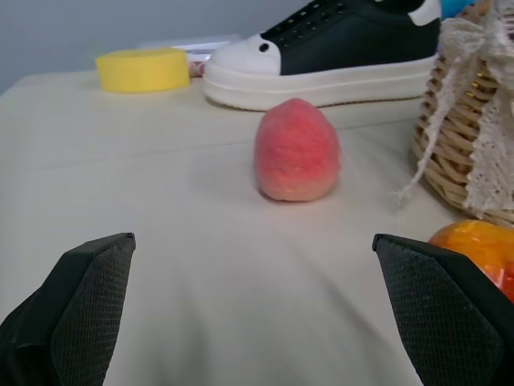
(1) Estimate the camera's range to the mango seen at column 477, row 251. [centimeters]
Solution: 15.0
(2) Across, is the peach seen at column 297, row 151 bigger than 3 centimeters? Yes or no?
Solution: yes
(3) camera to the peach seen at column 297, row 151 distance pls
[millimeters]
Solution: 224
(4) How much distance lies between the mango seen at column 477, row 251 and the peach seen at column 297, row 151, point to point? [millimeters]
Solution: 111
